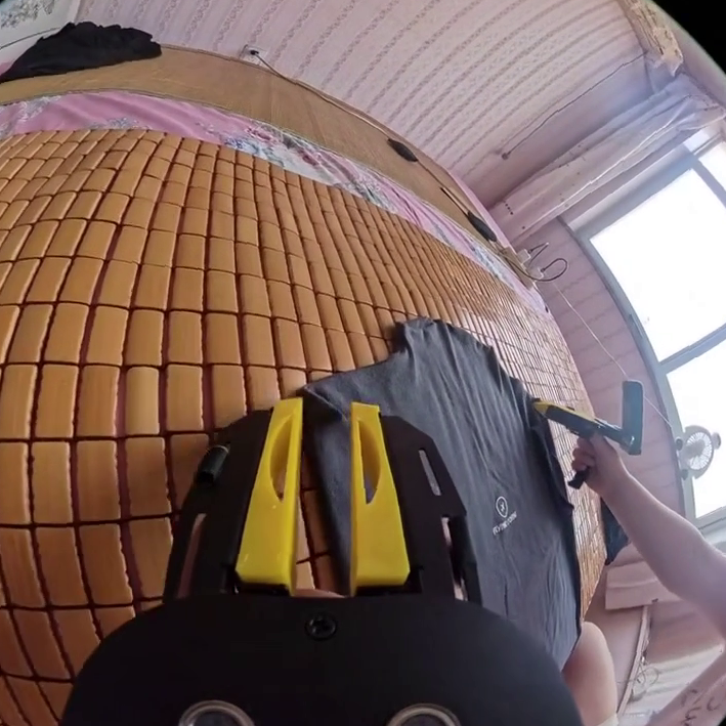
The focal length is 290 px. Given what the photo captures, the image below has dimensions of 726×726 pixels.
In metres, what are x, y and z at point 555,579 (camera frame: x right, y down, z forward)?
(0.294, 0.298, 0.291)

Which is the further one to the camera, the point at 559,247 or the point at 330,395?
the point at 559,247

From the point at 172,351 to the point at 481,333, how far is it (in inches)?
17.55

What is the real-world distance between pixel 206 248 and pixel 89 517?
7.74 inches

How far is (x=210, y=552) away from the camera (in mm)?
53

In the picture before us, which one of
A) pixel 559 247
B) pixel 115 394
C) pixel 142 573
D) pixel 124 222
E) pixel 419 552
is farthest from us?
pixel 559 247

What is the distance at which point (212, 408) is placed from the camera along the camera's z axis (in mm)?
145

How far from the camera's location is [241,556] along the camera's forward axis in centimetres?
5.5

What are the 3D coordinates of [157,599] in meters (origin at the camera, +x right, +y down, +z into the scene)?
(-0.094, 0.107, 0.081)

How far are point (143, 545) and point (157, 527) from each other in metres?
0.011

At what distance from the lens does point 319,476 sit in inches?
6.49

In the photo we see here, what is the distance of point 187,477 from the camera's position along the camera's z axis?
0.120m

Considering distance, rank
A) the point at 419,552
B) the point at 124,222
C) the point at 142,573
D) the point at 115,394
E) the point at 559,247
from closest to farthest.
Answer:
1. the point at 419,552
2. the point at 142,573
3. the point at 115,394
4. the point at 124,222
5. the point at 559,247

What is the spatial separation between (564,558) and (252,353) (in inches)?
20.89

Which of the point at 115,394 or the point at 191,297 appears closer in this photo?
the point at 115,394

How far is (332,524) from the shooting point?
15.4cm

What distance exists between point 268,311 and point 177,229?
10.3 cm

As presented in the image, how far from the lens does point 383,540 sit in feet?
0.209

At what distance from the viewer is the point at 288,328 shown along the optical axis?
0.207 m

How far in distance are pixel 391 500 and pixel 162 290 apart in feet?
0.592

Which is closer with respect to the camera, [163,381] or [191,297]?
[163,381]

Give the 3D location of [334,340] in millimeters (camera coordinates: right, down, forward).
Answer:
(-23, -18, 232)

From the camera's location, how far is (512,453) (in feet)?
1.162
